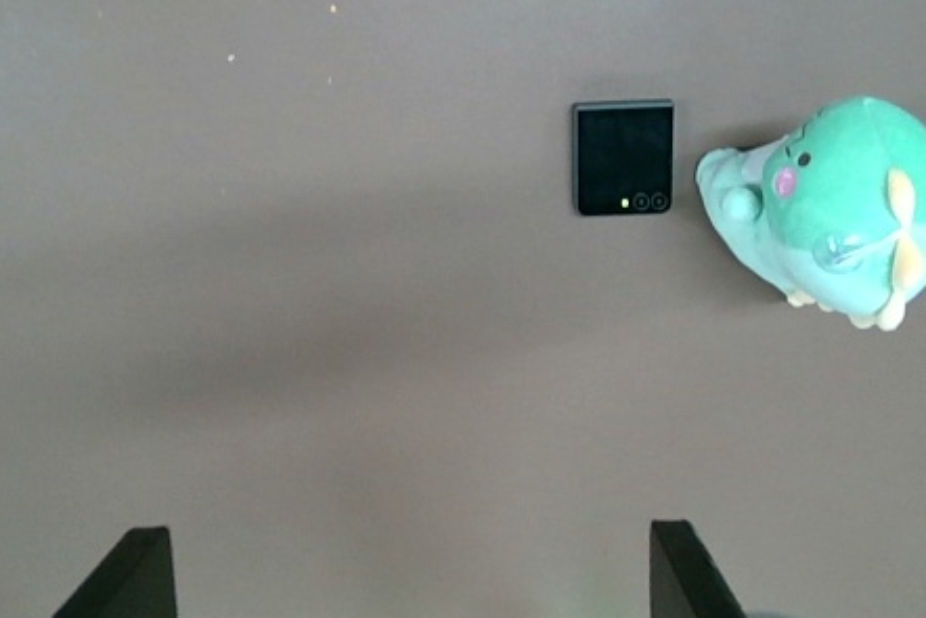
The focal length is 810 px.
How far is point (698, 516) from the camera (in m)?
0.667
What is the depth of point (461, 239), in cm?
61.6
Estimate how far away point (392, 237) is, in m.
0.616
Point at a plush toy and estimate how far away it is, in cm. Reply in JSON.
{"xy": [841, 210], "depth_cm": 43.5}
